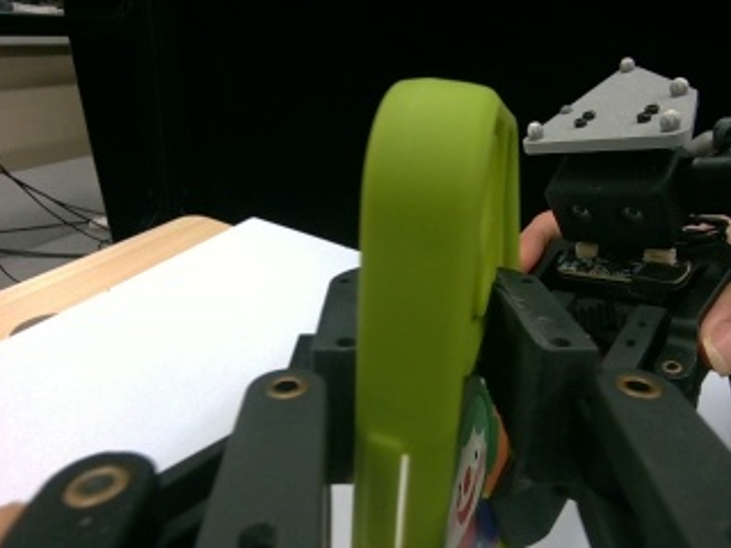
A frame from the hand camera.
- how far away is the point at [540, 101] from the camera in this shot
Tell me briefly.
- About 910 mm from the camera.
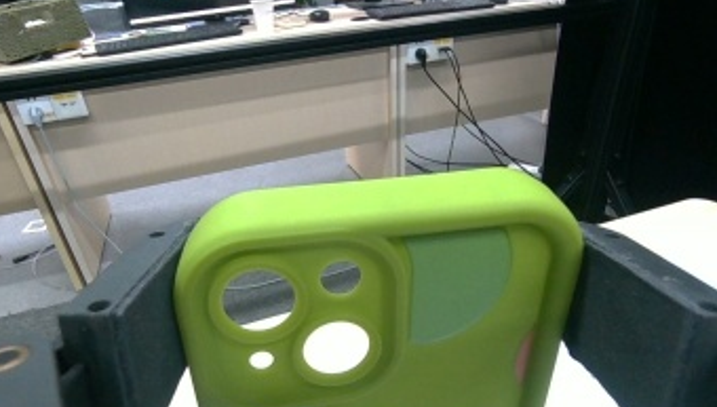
- how far away is the lime-green rubbery phone case at [389, 319] from the camera in this shot
Tell me briefly.
- About 86 mm from the camera.
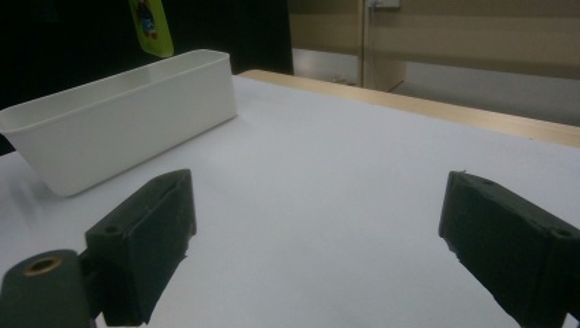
- how far away is the case at [152, 26] from the camera in this shot
Tell me briefly.
- About 358 mm from the camera.
